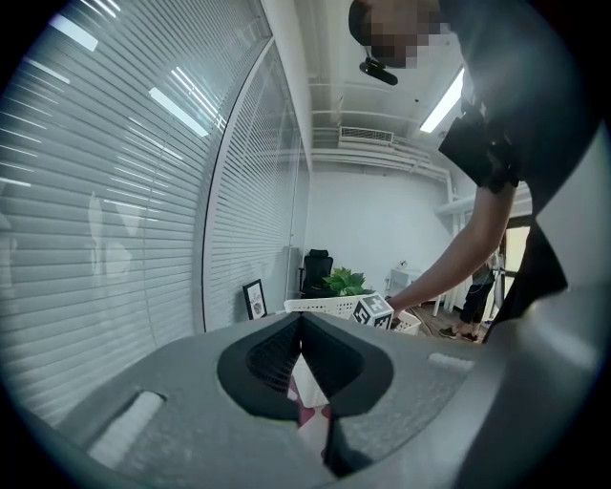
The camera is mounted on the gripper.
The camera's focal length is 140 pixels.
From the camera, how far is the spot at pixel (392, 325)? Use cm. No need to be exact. Around 33 centimeters.
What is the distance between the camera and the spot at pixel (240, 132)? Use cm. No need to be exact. Around 49 centimeters.
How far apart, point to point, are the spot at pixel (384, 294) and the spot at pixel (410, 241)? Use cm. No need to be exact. Around 121 centimeters.
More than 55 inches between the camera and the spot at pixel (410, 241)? Yes.
